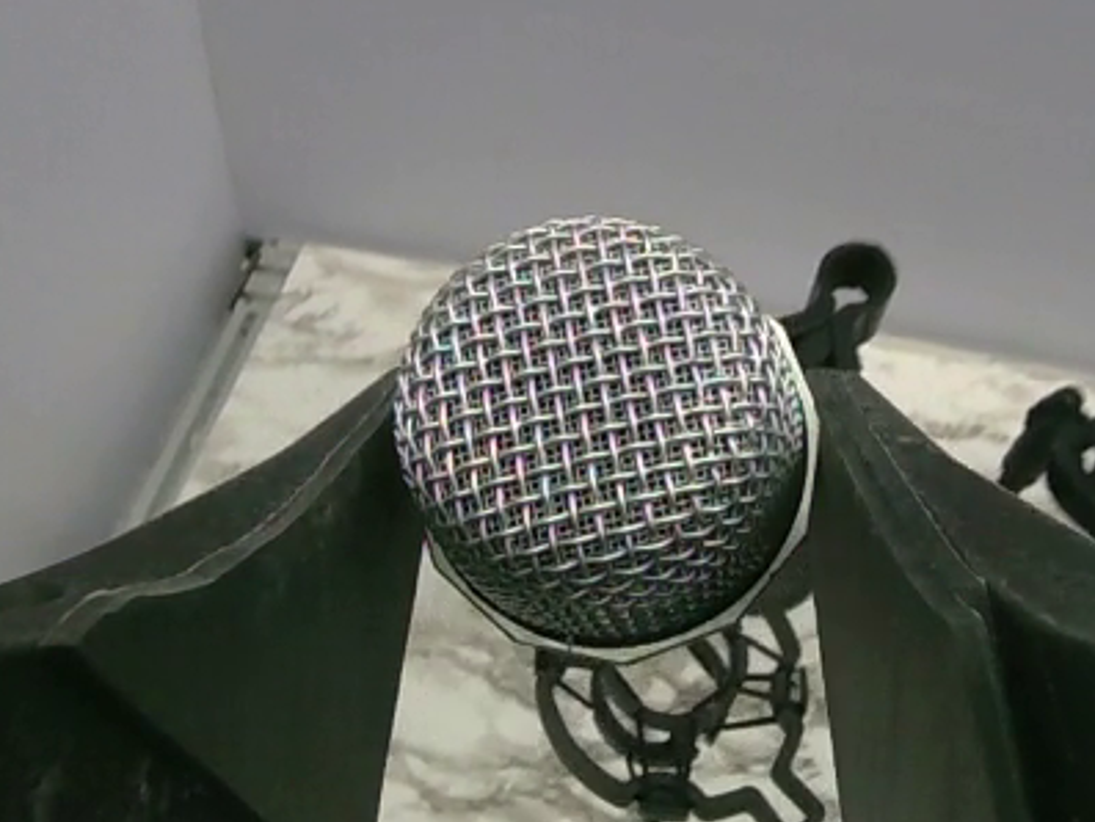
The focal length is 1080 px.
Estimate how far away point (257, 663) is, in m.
0.082
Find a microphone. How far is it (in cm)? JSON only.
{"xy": [605, 420], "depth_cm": 10.5}
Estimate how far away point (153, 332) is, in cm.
72.9
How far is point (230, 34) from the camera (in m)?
0.744
